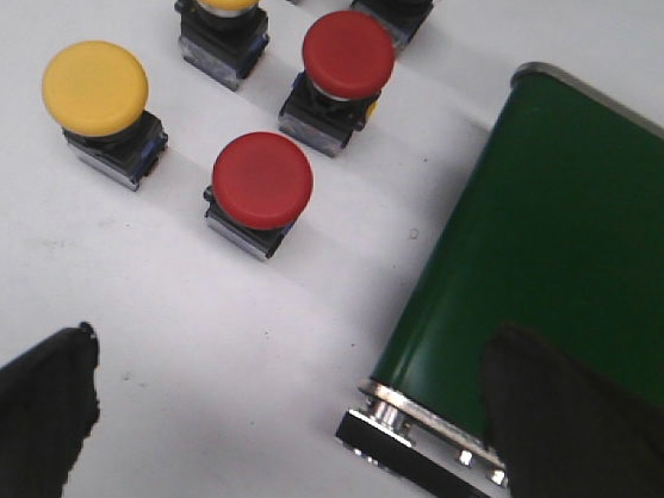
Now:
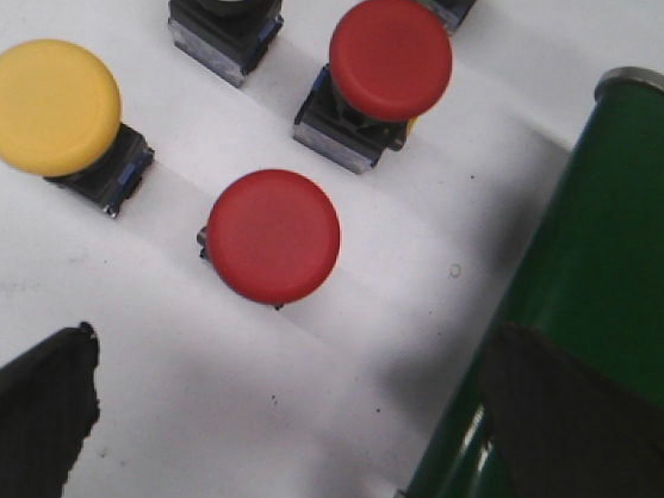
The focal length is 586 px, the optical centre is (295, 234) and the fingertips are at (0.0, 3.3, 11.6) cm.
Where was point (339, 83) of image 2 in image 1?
[310, 73]
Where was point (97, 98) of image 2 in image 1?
[131, 80]
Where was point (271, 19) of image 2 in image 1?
[259, 35]
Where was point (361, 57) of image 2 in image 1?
[326, 52]
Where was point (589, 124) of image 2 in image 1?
[505, 106]
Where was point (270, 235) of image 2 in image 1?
[259, 178]
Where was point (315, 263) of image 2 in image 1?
[294, 199]
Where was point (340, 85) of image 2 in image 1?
[311, 74]
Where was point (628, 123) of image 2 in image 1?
[533, 102]
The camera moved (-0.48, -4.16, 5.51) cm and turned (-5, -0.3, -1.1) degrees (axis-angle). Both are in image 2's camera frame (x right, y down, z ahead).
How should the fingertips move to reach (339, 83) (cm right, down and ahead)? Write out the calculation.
Same point in image 1: (310, 73)
Lens distortion: small
Without the rotation = (310, 73) rotated by (5, 0.3, 1.1) degrees = (317, 17)
Shift in y = 17 - 83 = -66 px
Pixels from centre = 17 - 234 = -217 px
Depth = (focal length * move down - pixels from centre * move ahead) / shift = (586 * (-4.16) - (-217) * 5.51) / (-66) = (-2437.76 - (-1195.67)) / (-66) = -1242.09 / (-66) = 18.8 cm
Right of the camera = (x - centre x) * depth / focal length = (339 - 295) * 18.8 / 586 = 1.4 cm
Down from the camera = (y - centre y) * depth / focal length = (83 - 234) * 18.8 / 586 = -4.8 cm
Offset = (right, down, depth) - fingertips = (1.4, -4.8, 18.8) - (0.0, 3.3, 11.6) = (1.4, -8.1, 7.2) cm
If I closed now, would that point be between the fingertips? no
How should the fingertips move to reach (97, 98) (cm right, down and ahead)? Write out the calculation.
Same point in image 1: (131, 80)
Lens distortion: small
Without the rotation = (131, 80) rotated by (5, 0.3, 1.1) degrees = (133, 21)
Shift in y = 21 - 98 = -77 px
Pixels from centre = 21 - 234 = -213 px
Depth = (focal length * move down - pixels from centre * move ahead) / shift = (586 * (-4.16) - (-213) * 5.51) / (-77) = (-2437.76 - (-1173.63)) / (-77) = -1264.13 / (-77) = 16.4 cm
Right of the camera = (x - centre x) * depth / focal length = (97 - 295) * 16.4 / 586 = -5.5 cm
Down from the camera = (y - centre y) * depth / focal length = (98 - 234) * 16.4 / 586 = -3.8 cm
Offset = (right, down, depth) - fingertips = (-5.5, -3.8, 16.4) - (0.0, 3.3, 11.6) = (-5.5, -7.1, 4.8) cm
If I closed now, would that point be between the fingertips? no
